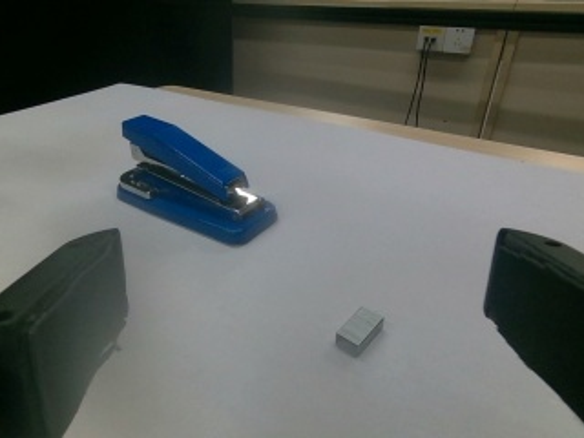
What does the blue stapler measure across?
Approximately 2.2 in.

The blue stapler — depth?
Approximately 11.3 in.

